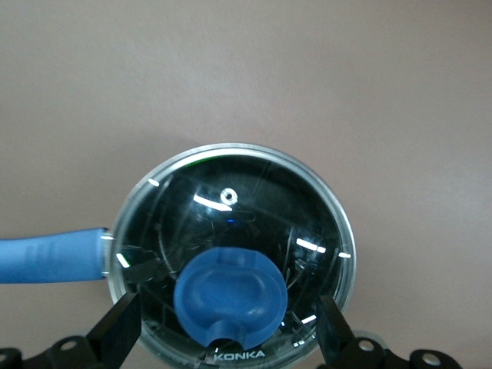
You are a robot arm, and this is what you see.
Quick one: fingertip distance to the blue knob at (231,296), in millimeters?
Approximately 3 mm.
